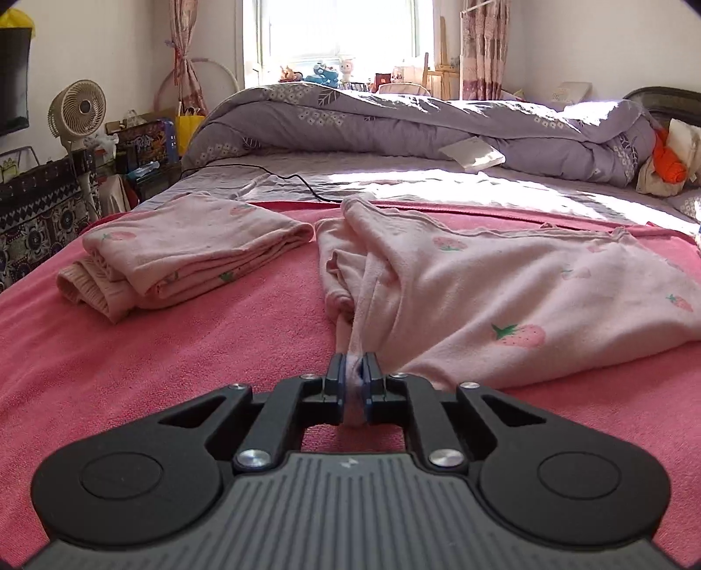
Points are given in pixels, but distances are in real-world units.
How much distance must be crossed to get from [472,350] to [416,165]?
0.71m

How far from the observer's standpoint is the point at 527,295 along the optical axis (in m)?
0.20

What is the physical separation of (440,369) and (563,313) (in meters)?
0.10

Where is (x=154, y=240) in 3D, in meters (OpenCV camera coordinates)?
(-0.164, -0.038, 0.234)

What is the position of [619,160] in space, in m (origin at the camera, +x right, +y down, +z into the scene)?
(0.949, -0.443, 0.808)

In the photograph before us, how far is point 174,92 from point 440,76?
6.614 feet

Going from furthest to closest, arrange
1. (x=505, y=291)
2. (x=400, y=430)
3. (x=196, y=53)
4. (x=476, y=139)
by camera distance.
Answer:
1. (x=196, y=53)
2. (x=476, y=139)
3. (x=505, y=291)
4. (x=400, y=430)

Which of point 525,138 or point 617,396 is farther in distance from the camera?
point 525,138

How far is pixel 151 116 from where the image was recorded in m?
1.68

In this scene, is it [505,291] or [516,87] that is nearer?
[505,291]

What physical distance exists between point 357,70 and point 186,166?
95.23 inches

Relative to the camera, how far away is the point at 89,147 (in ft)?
3.56

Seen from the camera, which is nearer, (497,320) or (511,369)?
(511,369)

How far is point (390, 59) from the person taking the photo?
2.46 metres

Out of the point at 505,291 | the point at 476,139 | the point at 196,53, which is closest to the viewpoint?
the point at 505,291

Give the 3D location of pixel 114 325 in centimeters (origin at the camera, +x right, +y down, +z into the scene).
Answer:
(-17.2, 2.9, 19.0)

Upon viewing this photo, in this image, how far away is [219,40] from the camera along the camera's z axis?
5.889ft

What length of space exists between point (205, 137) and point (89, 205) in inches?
29.72

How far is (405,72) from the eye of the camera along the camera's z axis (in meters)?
2.16

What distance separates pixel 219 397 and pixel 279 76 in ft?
10.60

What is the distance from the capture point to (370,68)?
8.370 feet

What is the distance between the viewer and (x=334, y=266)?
231 mm

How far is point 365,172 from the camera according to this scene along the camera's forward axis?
0.70 metres
